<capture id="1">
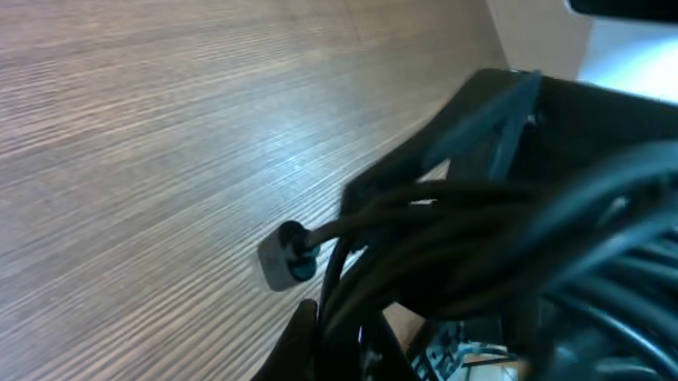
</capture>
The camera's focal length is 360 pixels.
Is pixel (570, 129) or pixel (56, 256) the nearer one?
pixel (570, 129)
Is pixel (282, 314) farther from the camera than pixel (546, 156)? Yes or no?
Yes.
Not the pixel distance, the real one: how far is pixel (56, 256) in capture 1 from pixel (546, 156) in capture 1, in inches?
10.9
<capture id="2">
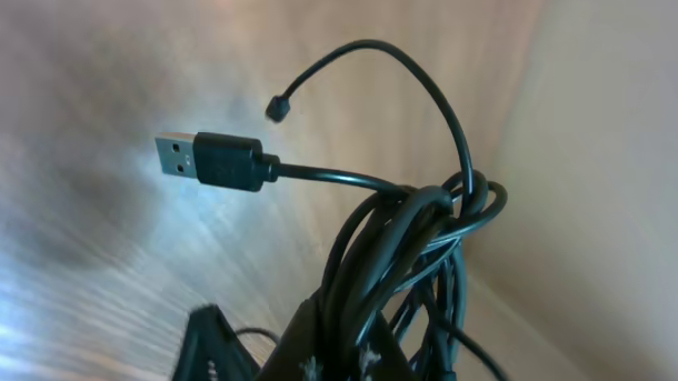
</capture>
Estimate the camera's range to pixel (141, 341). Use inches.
13.7
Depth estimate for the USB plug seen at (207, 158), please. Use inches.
6.1
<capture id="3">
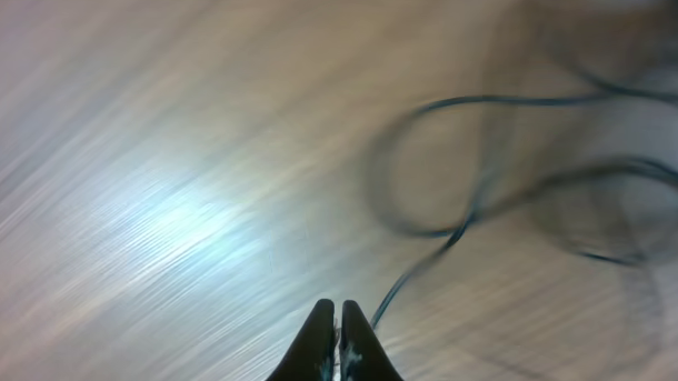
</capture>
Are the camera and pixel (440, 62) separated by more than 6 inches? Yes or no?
Yes.
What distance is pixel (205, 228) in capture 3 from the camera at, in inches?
11.5
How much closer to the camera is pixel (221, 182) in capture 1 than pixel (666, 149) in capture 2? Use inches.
4.7
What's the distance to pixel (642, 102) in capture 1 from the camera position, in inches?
3.7
